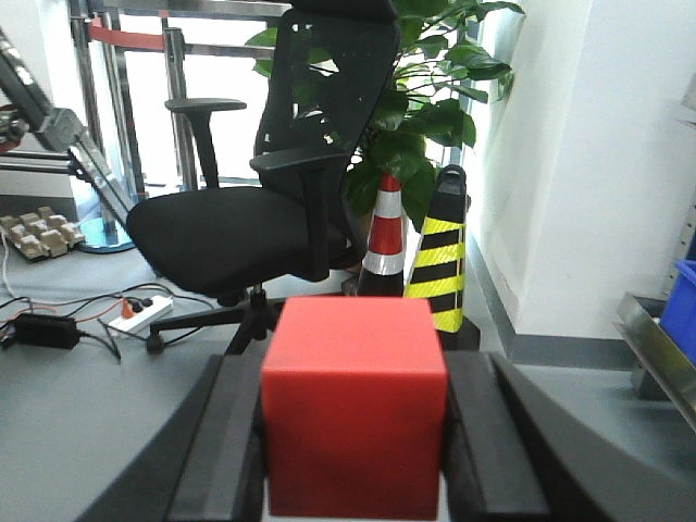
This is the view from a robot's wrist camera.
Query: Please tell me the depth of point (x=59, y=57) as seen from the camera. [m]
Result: 2.14 metres
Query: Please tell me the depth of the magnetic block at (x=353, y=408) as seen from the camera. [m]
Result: 0.09 metres
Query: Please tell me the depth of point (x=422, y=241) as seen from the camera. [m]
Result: 1.49 metres
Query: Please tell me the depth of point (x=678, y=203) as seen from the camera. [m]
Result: 1.37 metres
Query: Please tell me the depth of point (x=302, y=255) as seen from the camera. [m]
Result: 1.30 metres
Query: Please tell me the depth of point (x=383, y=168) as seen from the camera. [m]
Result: 1.63 metres
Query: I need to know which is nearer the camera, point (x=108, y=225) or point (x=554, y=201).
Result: point (x=554, y=201)
